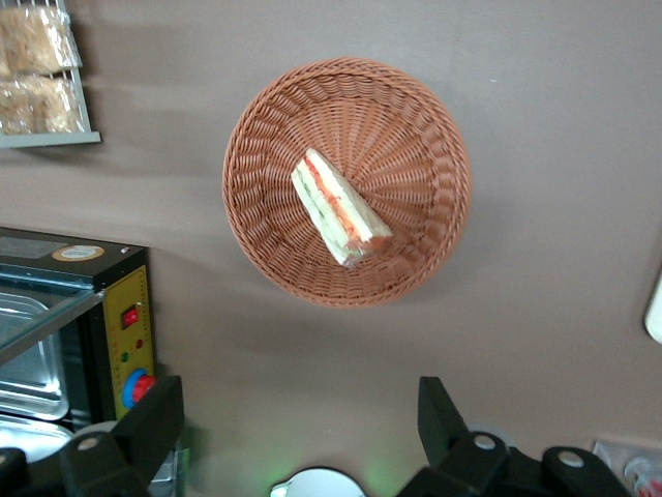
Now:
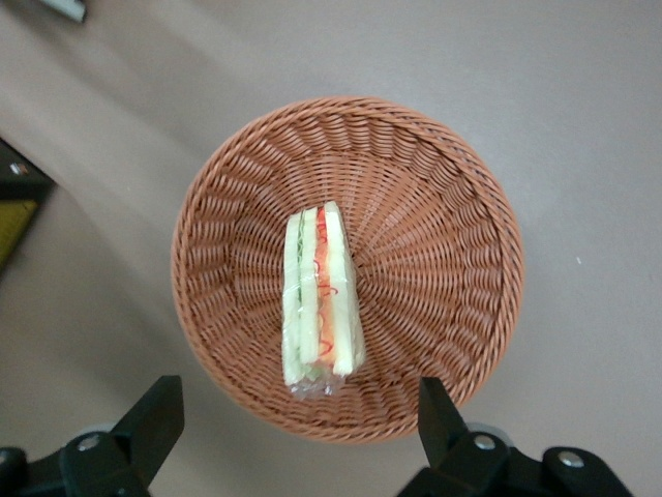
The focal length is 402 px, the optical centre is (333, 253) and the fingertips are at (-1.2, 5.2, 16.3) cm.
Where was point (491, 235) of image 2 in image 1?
[439, 133]
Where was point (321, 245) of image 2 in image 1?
[317, 178]
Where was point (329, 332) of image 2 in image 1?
[347, 221]
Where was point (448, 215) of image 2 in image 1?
[409, 127]
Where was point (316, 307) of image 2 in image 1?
[333, 213]
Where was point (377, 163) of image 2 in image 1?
[349, 102]
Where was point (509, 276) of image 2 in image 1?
[457, 159]
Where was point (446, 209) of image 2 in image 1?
[406, 123]
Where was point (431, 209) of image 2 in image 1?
[397, 125]
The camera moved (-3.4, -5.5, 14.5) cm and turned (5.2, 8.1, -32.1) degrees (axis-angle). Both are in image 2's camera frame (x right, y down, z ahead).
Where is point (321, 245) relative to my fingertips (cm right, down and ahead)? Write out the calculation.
Same point in image 1: (317, 178)
Lens distortion: small
Without the rotation = (317, 178) rotated by (-5.2, -8.1, 32.1) degrees = (295, 200)
Disparity in y = 200 - 245 = -45 px
Pixels from centre = 200 - 253 = -53 px
Depth = (focal length * move down - pixels from centre * move ahead) / disparity = (402 * (-5.5) - (-53) * 14.5) / (-45) = (-2211 - (-768.5)) / (-45) = -1442.5 / (-45) = 32.1 cm
Right of the camera = (x - centre x) * depth / focal length = (321 - 333) * 32.1 / 402 = -1.0 cm
Down from the camera = (y - centre y) * depth / focal length = (245 - 253) * 32.1 / 402 = -0.6 cm
Offset = (right, down, depth) - fingertips = (-1.0, -0.6, 32.1) - (-1.2, 5.2, 16.3) = (0.2, -5.8, 15.8) cm
Would closing now pinch that exact spot? no
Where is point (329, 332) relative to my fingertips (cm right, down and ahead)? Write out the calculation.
Same point in image 1: (347, 221)
Lens distortion: small
Without the rotation = (347, 221) rotated by (-5.2, -8.1, 32.1) degrees = (298, 252)
Disparity in y = 252 - 332 = -80 px
Pixels from centre = 252 - 253 = -1 px
Depth = (focal length * move down - pixels from centre * move ahead) / disparity = (402 * (-5.5) - (-1) * 14.5) / (-80) = (-2211 - (-14.5)) / (-80) = -2196.5 / (-80) = 27.5 cm
Right of the camera = (x - centre x) * depth / focal length = (329 - 333) * 27.5 / 402 = -0.3 cm
Down from the camera = (y - centre y) * depth / focal length = (332 - 253) * 27.5 / 402 = 5.4 cm
Offset = (right, down, depth) - fingertips = (-0.3, 5.4, 27.5) - (-1.2, 5.2, 16.3) = (0.9, 0.2, 11.2) cm
Would closing now pinch that exact spot? no
